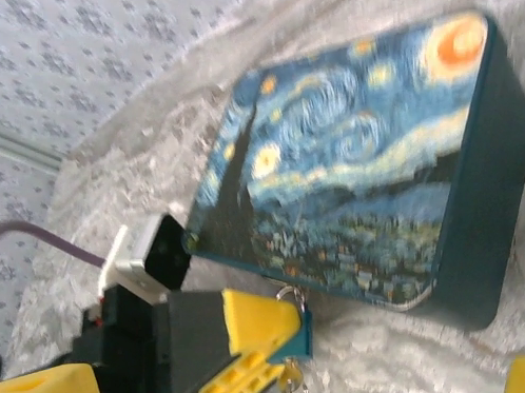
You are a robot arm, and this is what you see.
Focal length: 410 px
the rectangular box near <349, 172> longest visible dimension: 18.1 centimeters.
